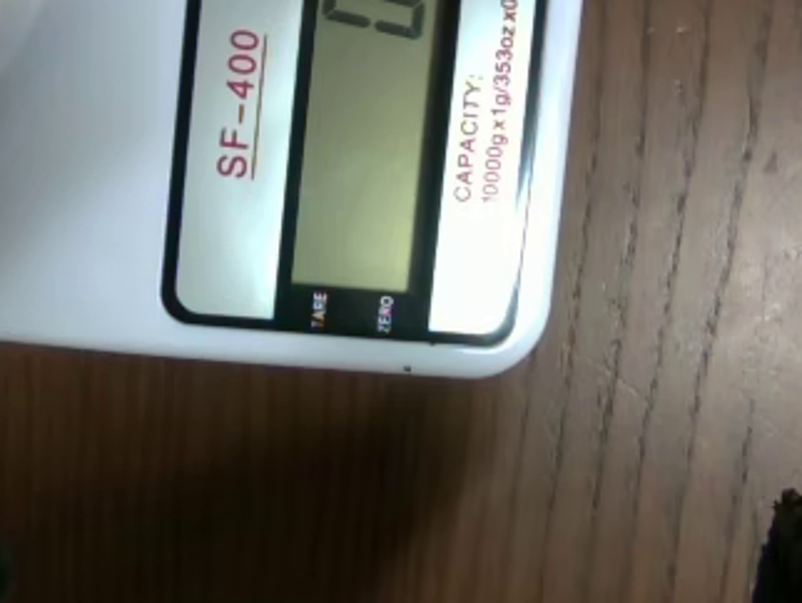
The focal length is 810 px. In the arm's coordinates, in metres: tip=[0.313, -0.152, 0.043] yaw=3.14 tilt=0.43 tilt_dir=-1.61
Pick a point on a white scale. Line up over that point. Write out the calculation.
White scale: pixel (247, 105)
Going straight down, the gripper lands at: (379, 445)
Gap right in the picture ≈ -0.020 m
Gap up in the picture ≈ 0.058 m
Picture right, in the arm's axes = (cos(yaw), sin(yaw)) = (cos(3.14), sin(3.14)) = (-1.000, 0.002)
Picture up, in the arm's axes = (-sin(yaw), cos(yaw)) = (-0.002, -1.000)
Move = gap right × picture right + gap up × picture up = -0.020 × (-1.000, 0.002) + 0.058 × (-0.002, -1.000) = (0.020, -0.058) m
New position = tip + move = (0.313, -0.152) + (0.020, -0.058) = (0.333, -0.210) m
Length of the move = √(0.020² + (-0.058)²) = 0.061 m
Lined up already (within 0.02 m)? 0.061 ≥ 0.02, so no
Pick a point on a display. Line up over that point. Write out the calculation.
Display: pixel (374, 33)
Going straight down, the gripper lands at: (379, 445)
Gap right in the picture ≈ -0.001 m
Gap up in the picture ≈ 0.070 m
Picture right, in the arm's axes = (cos(yaw), sin(yaw)) = (cos(3.14), sin(3.14)) = (-1.000, 0.002)
Picture up, in the arm's axes = (-sin(yaw), cos(yaw)) = (-0.002, -1.000)
Move = gap right × picture right + gap up × picture up = -0.001 × (-1.000, 0.002) + 0.070 × (-0.002, -1.000) = (0.001, -0.070) m
New position = tip + move = (0.313, -0.152) + (0.001, -0.070) = (0.314, -0.222) m
Length of the move = √(0.001² + (-0.070)²) = 0.070 m
Lined up already (within 0.02 m)? 0.070 ≥ 0.02, so no
